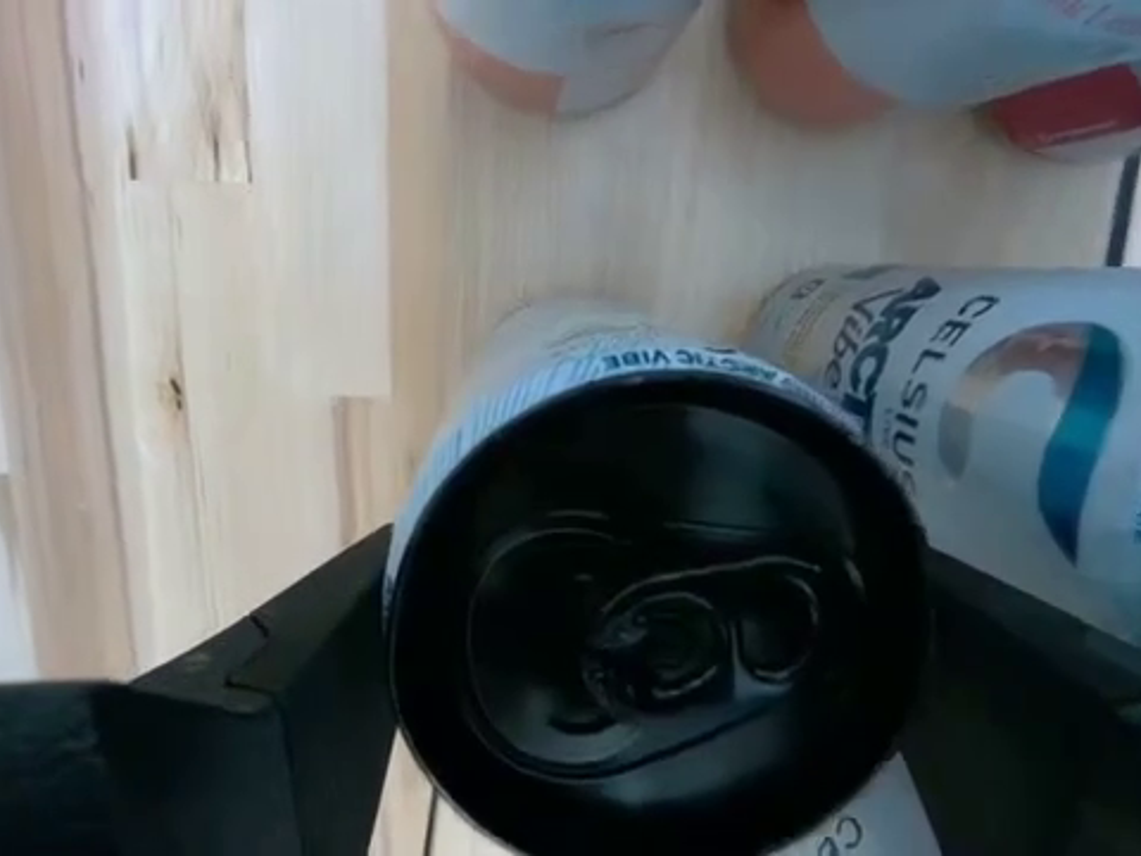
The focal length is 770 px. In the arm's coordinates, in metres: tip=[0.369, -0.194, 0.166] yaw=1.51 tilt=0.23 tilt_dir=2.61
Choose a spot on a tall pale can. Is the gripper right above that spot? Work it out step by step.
Tall pale can: at (654, 612)
Where the gripper would land: (650, 563)
Gap right in the image ~ -0.004 m
Gap up in the image ~ 0.004 m
Image right, in the arm's axes = (cos(yaw), sin(yaw)) = (cos(1.51), sin(1.51)) = (0.061, 0.998)
Image up, in the arm's axes = (-sin(yaw), cos(yaw)) = (-0.998, 0.061)
Move = gap right * image right + gap up * image up = -0.004 * (0.061, 0.998) + 0.004 * (-0.998, 0.061) = (-0.004, -0.004) m
Target = tip + move = (0.369, -0.194) + (-0.004, -0.004) = (0.365, -0.198) m
Length of the move = sqrt((-0.004)**2 + (-0.004)**2) = 0.006 m
Lined up (within 0.02 m)? 0.006 < 0.02, so yes
